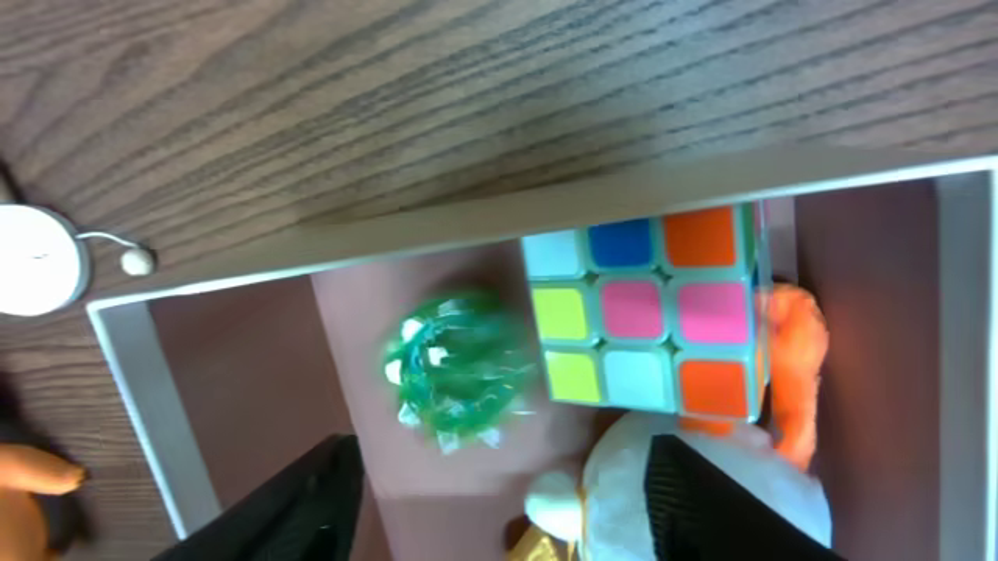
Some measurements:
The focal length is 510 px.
[request] How far is it from the fingertips to the orange toy at (36, 472)? Round it.
[reply] 12 inches.
